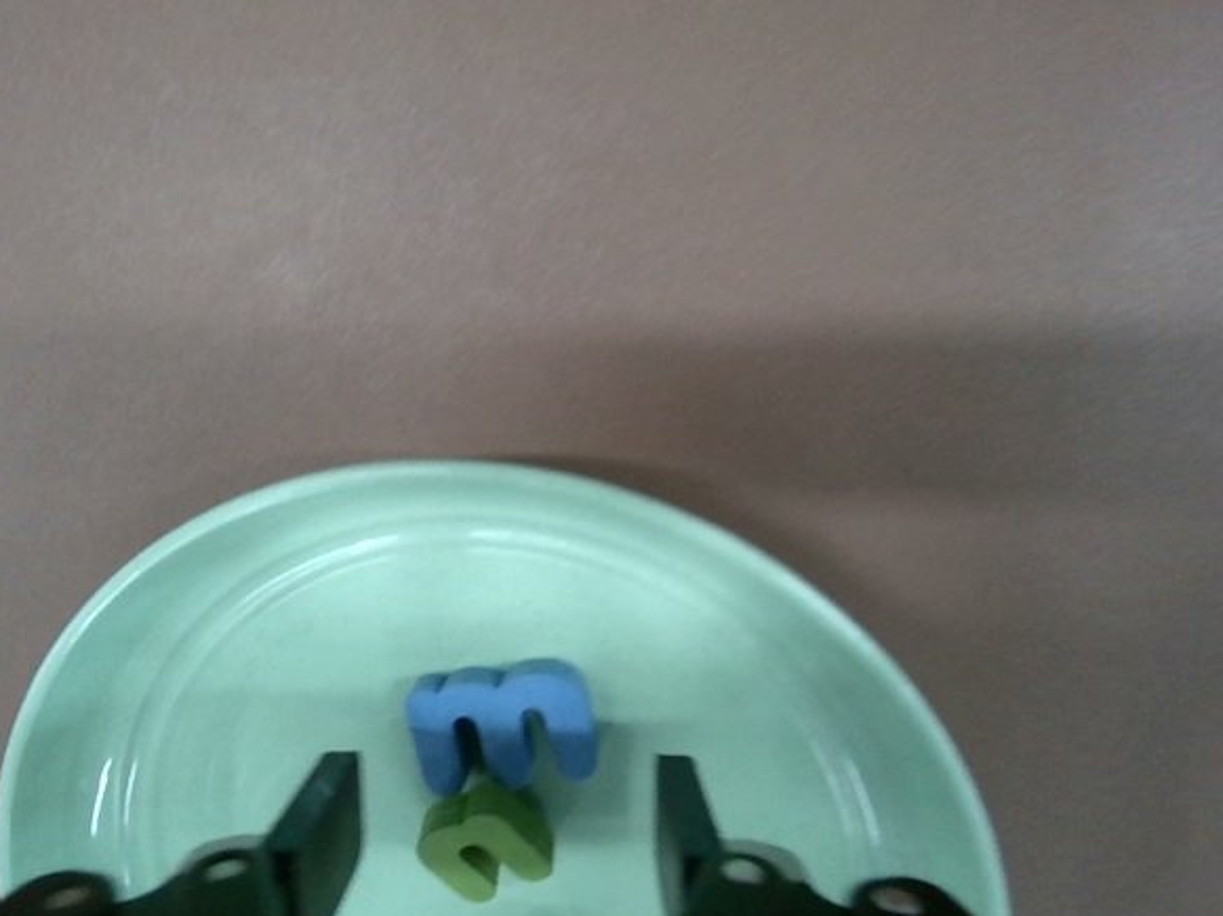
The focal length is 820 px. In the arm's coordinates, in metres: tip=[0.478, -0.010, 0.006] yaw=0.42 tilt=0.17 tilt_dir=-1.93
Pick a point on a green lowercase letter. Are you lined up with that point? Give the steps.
Green lowercase letter: pixel (489, 837)
Where the gripper would land: (504, 823)
Error right in the image ≈ -0.003 m
Error up in the image ≈ -0.002 m
Image right, in the arm's axes = (cos(yaw), sin(yaw)) = (cos(0.42), sin(0.42)) = (0.913, 0.408)
Image up, in the arm's axes = (-sin(yaw), cos(yaw)) = (-0.408, 0.913)
Move = error right · image right + error up · image up = -0.003 · (0.913, 0.408) + (-0.002) · (-0.408, 0.913) = (-0.002, -0.003) m
Goal = tip + move = (0.478, -0.010) + (-0.002, -0.003) = (0.476, -0.013) m
Distance to move = √((-0.002)² + (-0.003)²) = 0.004 m
Lined up (within 0.02 m)? 0.004 < 0.02, so yes
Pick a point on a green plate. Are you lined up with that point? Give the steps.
Green plate: pixel (152, 634)
Where the gripper would land: (504, 823)
Error right in the image ≈ -0.072 m
Error up in the image ≈ 0.038 m
Image right, in the arm's axes = (cos(yaw), sin(yaw)) = (cos(0.42), sin(0.42)) = (0.913, 0.408)
Image up, in the arm's axes = (-sin(yaw), cos(yaw)) = (-0.408, 0.913)
Move = error right · image right + error up · image up = -0.072 · (0.913, 0.408) + 0.038 · (-0.408, 0.913) = (-0.081, 0.005) m
Goal = tip + move = (0.478, -0.010) + (-0.081, 0.005) = (0.397, -0.005) m
Distance to move = √((-0.081)² + 0.005²) = 0.081 m
Lined up (within 0.02 m)? 0.081 ≥ 0.02, so no
